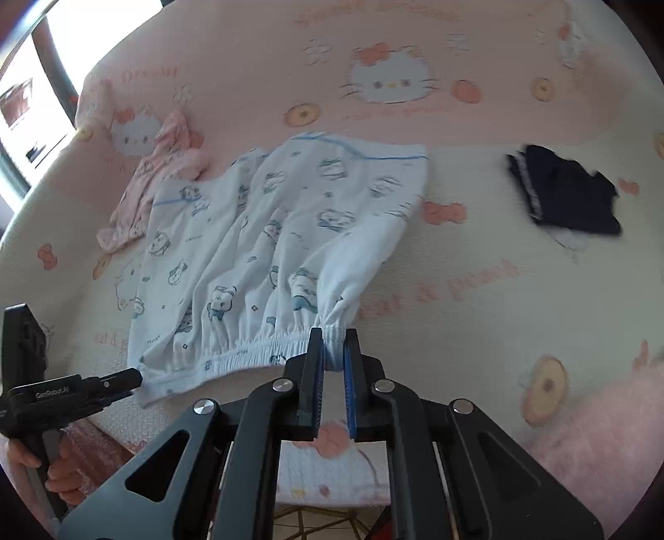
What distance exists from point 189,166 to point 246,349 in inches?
13.16

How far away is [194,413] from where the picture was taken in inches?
2.66

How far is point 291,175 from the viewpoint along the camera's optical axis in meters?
0.270

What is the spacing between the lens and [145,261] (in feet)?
0.971

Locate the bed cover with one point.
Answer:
(498, 291)

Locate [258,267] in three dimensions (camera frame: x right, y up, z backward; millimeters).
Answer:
(-64, 8, -220)

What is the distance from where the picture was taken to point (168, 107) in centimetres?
35.1

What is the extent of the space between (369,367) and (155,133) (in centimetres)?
58.2

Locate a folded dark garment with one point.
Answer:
(565, 191)

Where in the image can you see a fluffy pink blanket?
(602, 436)

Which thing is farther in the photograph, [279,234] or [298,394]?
[279,234]

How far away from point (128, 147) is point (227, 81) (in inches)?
10.47

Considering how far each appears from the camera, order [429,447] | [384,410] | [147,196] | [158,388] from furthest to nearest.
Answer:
[147,196] > [158,388] > [384,410] > [429,447]

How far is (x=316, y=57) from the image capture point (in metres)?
0.322

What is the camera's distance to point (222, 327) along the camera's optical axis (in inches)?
7.84

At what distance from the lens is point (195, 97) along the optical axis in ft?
1.151

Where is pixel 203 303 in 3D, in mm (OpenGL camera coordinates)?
(-120, -25, -220)

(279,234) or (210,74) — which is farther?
(210,74)

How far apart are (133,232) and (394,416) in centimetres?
43.8

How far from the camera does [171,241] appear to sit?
29.5 cm

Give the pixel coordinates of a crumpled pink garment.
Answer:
[166,175]
